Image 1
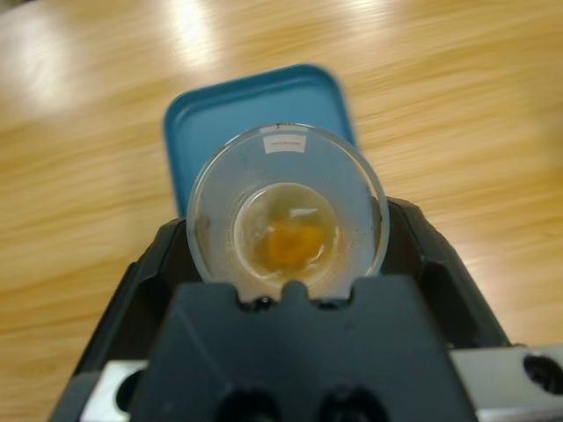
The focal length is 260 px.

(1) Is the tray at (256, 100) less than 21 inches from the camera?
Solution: Yes.
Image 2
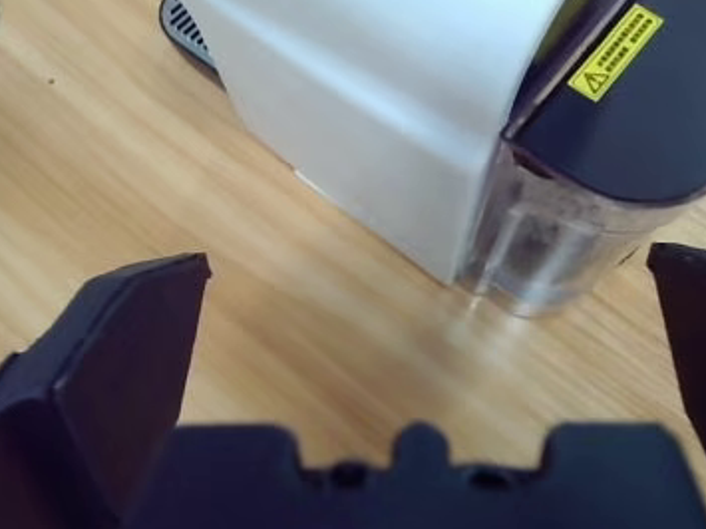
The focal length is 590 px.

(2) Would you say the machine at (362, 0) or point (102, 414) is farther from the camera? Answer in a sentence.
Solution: From the camera's viewpoint, the farther of the machine at (362, 0) and point (102, 414) is the machine at (362, 0).
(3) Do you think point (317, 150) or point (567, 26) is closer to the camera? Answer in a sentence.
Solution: Of point (317, 150) and point (567, 26), nearest the camera position is point (567, 26).
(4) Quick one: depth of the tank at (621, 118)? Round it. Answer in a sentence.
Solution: The tank at (621, 118) appears at a camera distance of 8 inches.
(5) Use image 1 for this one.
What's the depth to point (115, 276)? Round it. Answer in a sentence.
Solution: The distance from the camera to point (115, 276) comes out to 10 inches.
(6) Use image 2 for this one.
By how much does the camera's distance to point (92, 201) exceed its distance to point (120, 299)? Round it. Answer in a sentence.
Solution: The depth of point (92, 201) minus the depth of point (120, 299) comes out to 12 inches.
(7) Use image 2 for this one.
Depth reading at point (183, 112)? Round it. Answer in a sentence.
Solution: The estimated depth of point (183, 112) from the camera is 16 inches.
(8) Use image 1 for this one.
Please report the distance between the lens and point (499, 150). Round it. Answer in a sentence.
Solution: The camera is separated from point (499, 150) by 9 inches.
